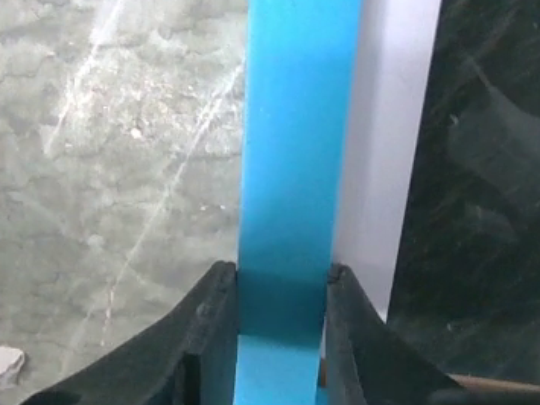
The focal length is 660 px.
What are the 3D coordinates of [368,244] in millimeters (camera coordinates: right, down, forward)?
(23, 9, 150)

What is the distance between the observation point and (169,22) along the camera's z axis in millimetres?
139

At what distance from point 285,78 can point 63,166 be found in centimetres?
6.5

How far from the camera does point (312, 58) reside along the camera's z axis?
0.394 ft

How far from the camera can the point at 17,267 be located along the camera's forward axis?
174 mm

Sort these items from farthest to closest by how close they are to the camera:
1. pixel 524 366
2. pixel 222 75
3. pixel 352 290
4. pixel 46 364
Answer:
pixel 46 364 → pixel 524 366 → pixel 222 75 → pixel 352 290

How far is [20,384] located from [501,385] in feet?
0.44

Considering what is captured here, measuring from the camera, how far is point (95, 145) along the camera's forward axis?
0.15 m

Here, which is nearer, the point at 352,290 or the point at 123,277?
the point at 352,290

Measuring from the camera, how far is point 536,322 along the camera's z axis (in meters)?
0.16

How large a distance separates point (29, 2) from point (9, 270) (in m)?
0.07

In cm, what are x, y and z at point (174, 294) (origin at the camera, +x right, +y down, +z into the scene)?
(-2.4, 2.4, 17.2)

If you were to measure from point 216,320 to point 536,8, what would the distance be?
0.09 m

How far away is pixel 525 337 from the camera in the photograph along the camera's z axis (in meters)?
0.16

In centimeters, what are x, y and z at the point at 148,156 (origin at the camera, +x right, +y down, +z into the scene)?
(-2.8, -1.1, 15.4)

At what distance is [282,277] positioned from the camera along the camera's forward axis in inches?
5.54

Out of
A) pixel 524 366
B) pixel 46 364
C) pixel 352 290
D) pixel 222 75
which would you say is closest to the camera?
pixel 352 290

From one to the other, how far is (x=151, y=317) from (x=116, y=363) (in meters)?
0.09

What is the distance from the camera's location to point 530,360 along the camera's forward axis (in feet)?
0.55

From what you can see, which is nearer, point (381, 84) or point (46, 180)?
point (381, 84)

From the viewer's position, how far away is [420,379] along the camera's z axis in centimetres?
8.1

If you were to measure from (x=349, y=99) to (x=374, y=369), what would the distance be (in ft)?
0.18

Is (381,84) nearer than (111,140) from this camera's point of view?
Yes
